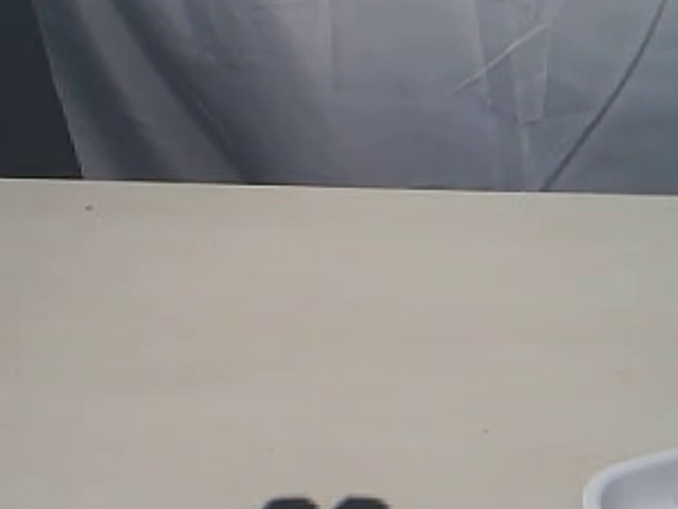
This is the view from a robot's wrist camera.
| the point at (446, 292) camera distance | 571 mm |
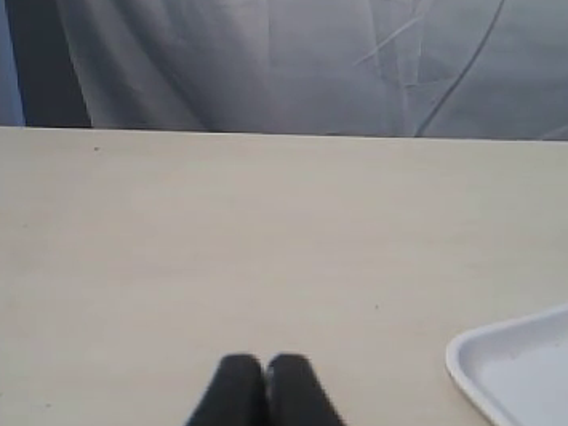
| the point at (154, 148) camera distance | 658 mm |
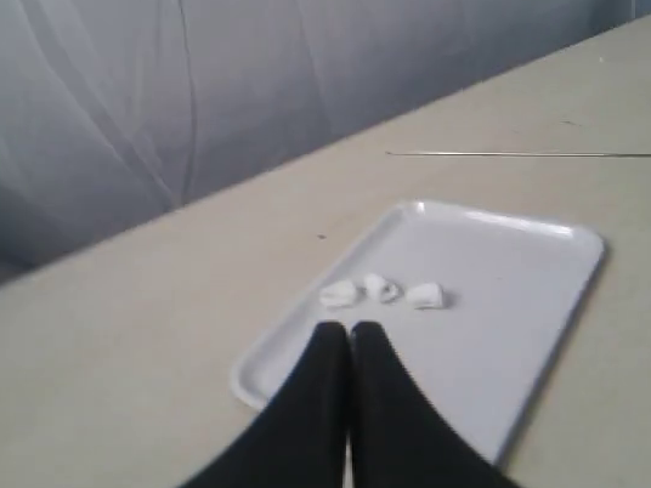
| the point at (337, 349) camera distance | 103 mm |
